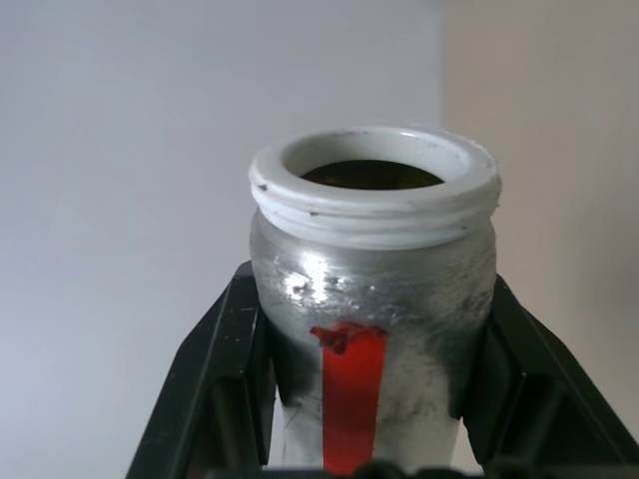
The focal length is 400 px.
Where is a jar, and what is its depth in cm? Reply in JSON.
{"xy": [373, 235], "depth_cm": 5.4}
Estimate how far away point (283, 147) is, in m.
0.067
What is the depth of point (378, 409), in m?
0.065
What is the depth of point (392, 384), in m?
0.063
